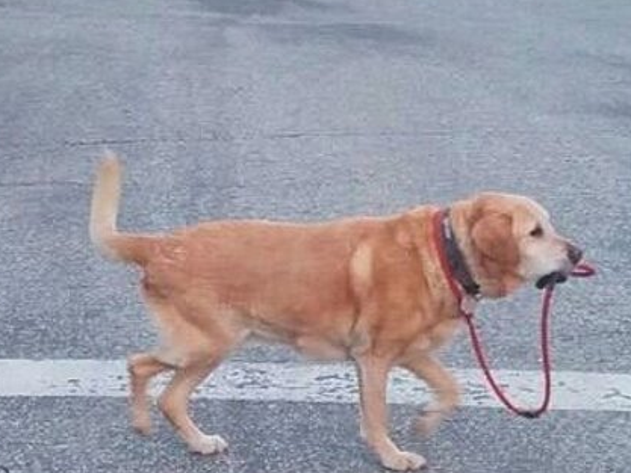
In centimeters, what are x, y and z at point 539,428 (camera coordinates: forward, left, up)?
(628, -79, -68)

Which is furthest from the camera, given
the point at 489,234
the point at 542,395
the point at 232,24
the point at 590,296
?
the point at 232,24

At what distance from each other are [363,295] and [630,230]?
375cm

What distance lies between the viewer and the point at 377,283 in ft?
18.6

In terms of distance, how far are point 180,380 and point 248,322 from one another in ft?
1.06

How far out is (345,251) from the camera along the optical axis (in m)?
5.76

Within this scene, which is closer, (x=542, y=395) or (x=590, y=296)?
(x=542, y=395)

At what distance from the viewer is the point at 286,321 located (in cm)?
574

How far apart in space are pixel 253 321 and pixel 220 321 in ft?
0.36

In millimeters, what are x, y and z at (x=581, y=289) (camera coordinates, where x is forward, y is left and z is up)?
(8074, -1213, -242)

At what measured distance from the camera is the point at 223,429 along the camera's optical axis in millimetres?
6268

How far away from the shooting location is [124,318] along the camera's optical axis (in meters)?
7.58

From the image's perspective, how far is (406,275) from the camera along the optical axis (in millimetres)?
5648

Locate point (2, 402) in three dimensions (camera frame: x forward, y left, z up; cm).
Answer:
(652, 114, -60)

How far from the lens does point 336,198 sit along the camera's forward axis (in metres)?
9.66

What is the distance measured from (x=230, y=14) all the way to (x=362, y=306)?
12.4 m

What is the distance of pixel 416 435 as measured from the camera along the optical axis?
610cm

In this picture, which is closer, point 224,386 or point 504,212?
point 504,212

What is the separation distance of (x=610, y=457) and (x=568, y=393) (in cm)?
67

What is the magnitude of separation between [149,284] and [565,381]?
183 cm

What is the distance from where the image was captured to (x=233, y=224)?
19.6 feet

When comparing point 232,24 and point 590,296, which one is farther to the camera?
point 232,24

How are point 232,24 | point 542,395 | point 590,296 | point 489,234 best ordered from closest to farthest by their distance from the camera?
point 489,234 → point 542,395 → point 590,296 → point 232,24
